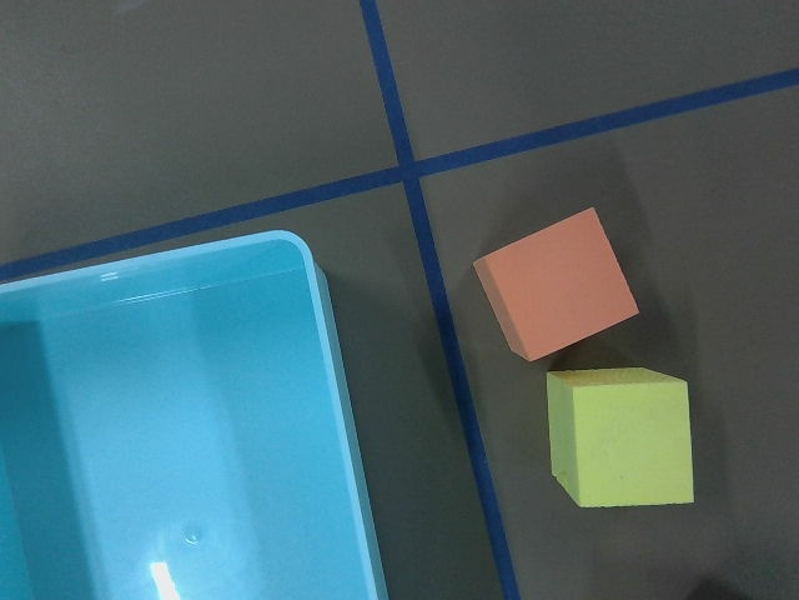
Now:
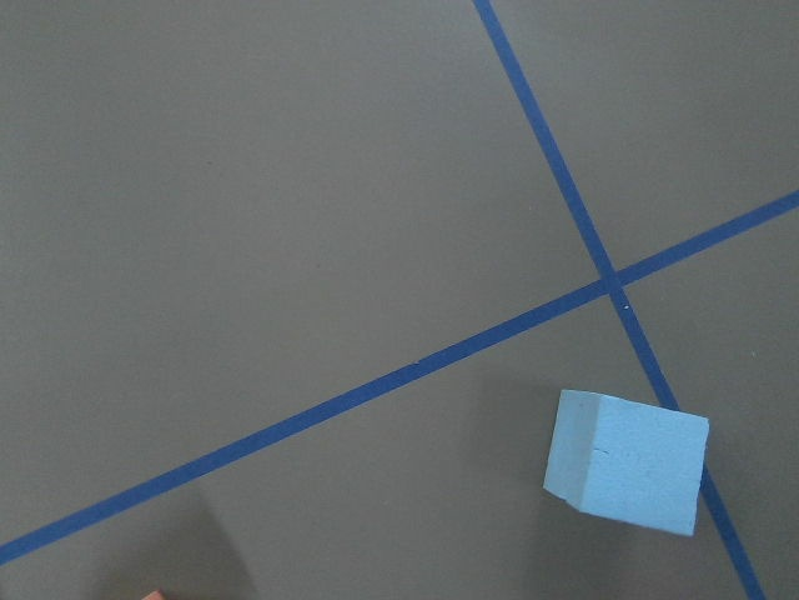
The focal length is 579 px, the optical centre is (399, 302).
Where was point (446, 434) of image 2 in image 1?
out of view
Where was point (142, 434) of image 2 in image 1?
[570, 78]
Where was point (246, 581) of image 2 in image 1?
[642, 227]
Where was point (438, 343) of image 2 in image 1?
out of view
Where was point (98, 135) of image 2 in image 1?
out of view
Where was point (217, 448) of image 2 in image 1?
[635, 103]
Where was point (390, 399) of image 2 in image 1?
out of view
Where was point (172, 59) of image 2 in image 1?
out of view
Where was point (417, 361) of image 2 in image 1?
out of view
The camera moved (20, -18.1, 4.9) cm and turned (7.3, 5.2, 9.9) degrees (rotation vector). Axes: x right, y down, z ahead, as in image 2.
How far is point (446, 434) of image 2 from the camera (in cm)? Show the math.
Match in image 1: out of view, so can't triangulate
Depth ≈ 34.6 cm
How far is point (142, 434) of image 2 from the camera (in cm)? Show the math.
Match in image 1: (570, 78)
Lens distortion: small
Corrected for the turn = (570, 78) rotated by (-7.3, -5.2, -9.9) degrees = (476, 143)
Shift in x = 476 - 142 = 334 px
Pixels from centre = 476 - 399 = 77 px
Depth = (focal length · move right - pixels from centre · move ahead) / shift = (579 · 20 - 77 · 4.9) / 334 = (11580 - 377.3) / 334 = 11202.7 / 334 = 33.5 cm
